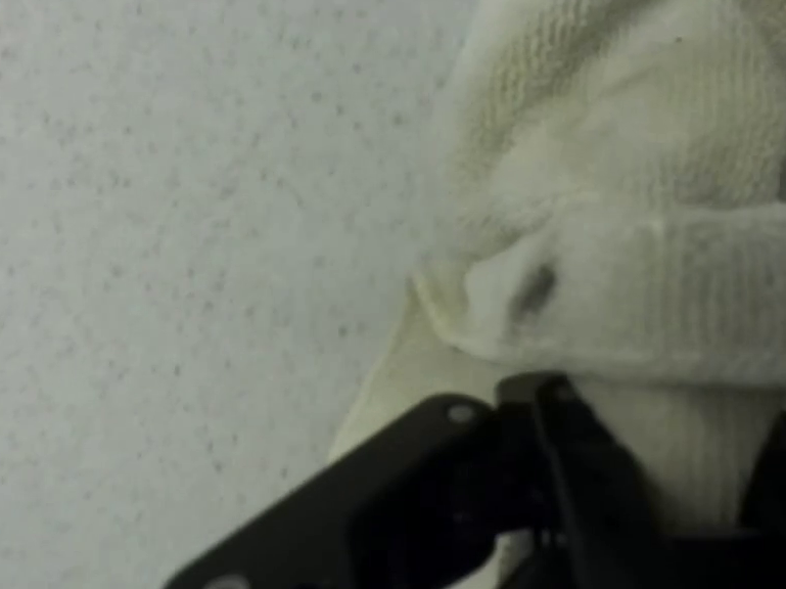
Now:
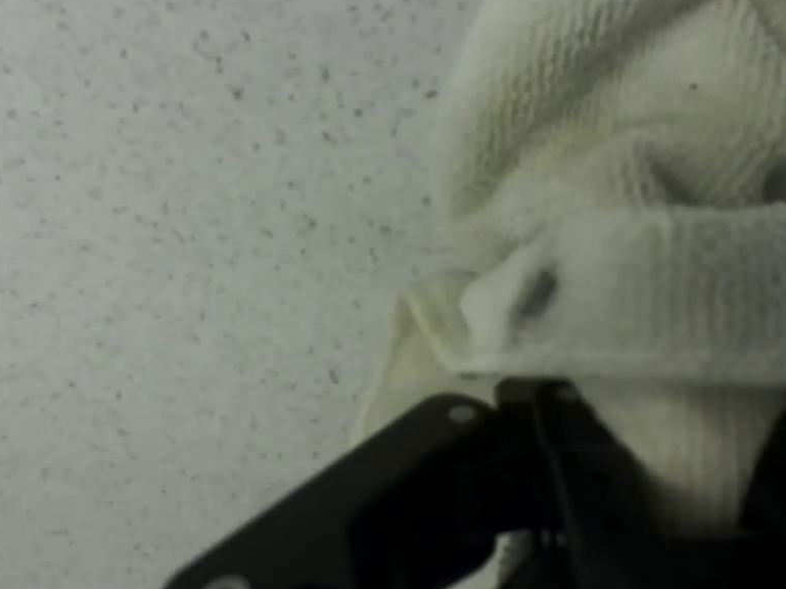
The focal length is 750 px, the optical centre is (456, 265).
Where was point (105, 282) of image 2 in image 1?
[72, 554]
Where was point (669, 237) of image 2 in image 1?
moved
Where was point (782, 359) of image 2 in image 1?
moved
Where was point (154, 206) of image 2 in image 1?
[130, 517]
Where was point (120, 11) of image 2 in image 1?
[148, 402]
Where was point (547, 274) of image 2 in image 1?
moved
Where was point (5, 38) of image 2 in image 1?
[56, 392]
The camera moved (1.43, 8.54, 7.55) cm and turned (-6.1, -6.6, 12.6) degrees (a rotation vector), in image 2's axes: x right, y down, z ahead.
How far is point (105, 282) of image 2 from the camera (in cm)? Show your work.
Match in image 1: (72, 554)
Lens distortion: small
Corrected for the turn = (72, 554) rotated by (6.1, 6.6, -12.6) degrees = (244, 516)
Disparity in y = 516 - 282 = 234 px
Pixels from centre = 516 - 265 = 251 px
Depth = (focal length * move down - pixels from centre * move ahead) / disparity = (750 * 8.54 - 251 * 7.55) / 234 = (6405 - 1895.05) / 234 = 4509.95 / 234 = 19.3 cm
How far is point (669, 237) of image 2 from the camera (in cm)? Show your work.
Match in image 1: it moved, so can't triangulate
Estimated depth: about 12.0 cm
